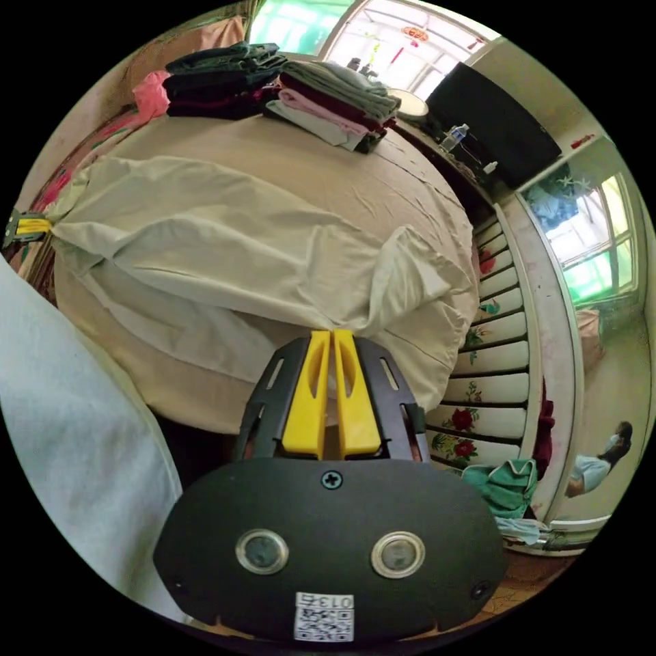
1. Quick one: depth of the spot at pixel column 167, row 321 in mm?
189 millimetres
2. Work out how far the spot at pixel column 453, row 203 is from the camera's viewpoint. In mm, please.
546 millimetres
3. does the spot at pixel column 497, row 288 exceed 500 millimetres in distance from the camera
yes
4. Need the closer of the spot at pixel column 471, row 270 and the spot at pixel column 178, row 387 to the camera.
the spot at pixel column 178, row 387
